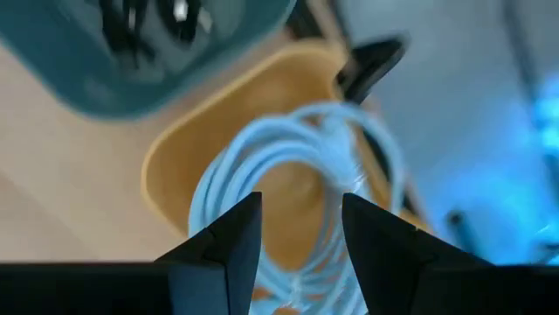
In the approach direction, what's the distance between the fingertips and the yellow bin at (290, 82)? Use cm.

Roughly 12.8 cm ahead of the tips.

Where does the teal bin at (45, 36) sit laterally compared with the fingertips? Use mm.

About 140 mm to the left, I think.

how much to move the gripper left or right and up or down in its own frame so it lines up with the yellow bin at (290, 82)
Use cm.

Move the gripper 0.2 cm to the left and 3.2 cm up.

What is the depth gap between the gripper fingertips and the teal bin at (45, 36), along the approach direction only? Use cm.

About 7.4 cm along the axis.

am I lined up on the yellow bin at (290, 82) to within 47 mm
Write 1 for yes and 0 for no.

1

